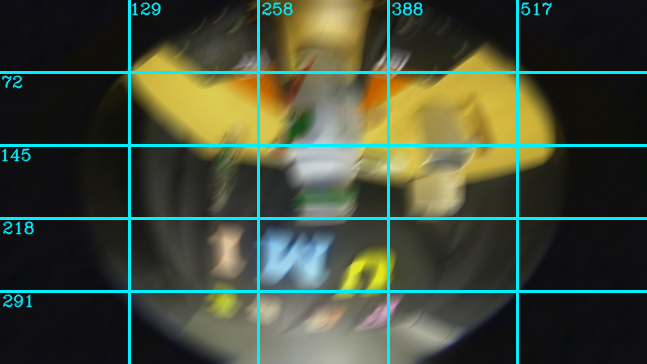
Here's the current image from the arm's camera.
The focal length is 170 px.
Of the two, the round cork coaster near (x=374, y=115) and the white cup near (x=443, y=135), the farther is the round cork coaster.
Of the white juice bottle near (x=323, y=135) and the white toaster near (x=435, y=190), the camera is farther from the white toaster.
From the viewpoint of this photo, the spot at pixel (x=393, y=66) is 62 millimetres away.
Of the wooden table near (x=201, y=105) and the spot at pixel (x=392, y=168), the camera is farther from the spot at pixel (x=392, y=168).
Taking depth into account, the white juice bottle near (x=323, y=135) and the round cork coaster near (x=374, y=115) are 228 millimetres apart.
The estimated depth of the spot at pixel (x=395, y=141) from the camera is 382 millimetres.
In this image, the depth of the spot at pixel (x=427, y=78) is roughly 64 millimetres.
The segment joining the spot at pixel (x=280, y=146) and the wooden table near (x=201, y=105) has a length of 237 millimetres.
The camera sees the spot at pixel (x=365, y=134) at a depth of 359 millimetres.
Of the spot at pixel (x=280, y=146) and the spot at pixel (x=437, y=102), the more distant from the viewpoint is the spot at pixel (x=280, y=146).
